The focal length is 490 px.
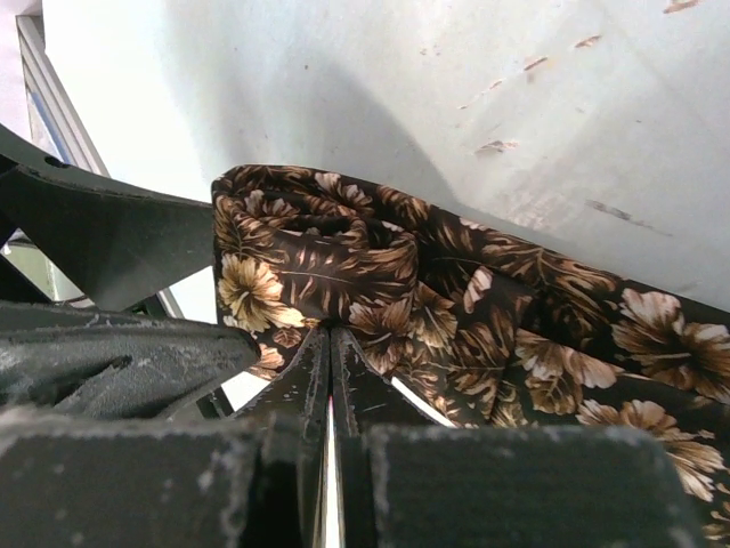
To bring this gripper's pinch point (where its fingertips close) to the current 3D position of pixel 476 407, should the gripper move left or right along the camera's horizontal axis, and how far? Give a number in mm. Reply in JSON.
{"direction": "right", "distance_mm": 39}

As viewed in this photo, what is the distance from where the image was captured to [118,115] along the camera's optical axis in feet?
0.99

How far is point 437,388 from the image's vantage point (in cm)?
13.5

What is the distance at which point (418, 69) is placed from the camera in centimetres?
12.8

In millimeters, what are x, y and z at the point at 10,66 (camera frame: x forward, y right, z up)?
(459, -350, 205)

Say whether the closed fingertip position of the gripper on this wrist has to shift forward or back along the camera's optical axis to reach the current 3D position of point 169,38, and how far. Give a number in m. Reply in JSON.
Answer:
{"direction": "forward", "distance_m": 0.073}

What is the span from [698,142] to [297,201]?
9.9 cm

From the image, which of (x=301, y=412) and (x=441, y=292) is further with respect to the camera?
(x=441, y=292)

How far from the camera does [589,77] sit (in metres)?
0.10

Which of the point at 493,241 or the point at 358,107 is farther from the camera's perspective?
the point at 358,107

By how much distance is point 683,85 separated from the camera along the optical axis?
8.9cm

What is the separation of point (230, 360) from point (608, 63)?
0.12m

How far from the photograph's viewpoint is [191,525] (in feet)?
0.10

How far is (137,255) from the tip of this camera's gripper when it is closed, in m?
0.10

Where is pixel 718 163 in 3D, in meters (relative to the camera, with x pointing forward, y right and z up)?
(0.089, 0.061, 0.019)

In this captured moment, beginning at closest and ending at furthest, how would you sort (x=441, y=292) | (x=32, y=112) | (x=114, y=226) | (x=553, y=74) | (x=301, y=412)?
1. (x=301, y=412)
2. (x=553, y=74)
3. (x=441, y=292)
4. (x=114, y=226)
5. (x=32, y=112)

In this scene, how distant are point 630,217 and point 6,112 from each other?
1.982ft

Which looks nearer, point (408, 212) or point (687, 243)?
point (687, 243)

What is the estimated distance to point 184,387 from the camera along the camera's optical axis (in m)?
0.14

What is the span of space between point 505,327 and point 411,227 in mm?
40

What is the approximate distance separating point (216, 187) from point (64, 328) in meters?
0.06

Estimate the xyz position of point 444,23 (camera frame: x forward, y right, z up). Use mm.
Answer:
(119, 19, 60)

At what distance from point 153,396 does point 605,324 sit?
0.12 m

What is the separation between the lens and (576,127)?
0.10 m

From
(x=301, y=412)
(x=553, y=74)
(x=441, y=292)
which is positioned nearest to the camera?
(x=301, y=412)

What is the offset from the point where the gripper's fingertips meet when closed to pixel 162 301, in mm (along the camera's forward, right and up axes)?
(187, -132, -2)

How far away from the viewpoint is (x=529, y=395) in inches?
4.59
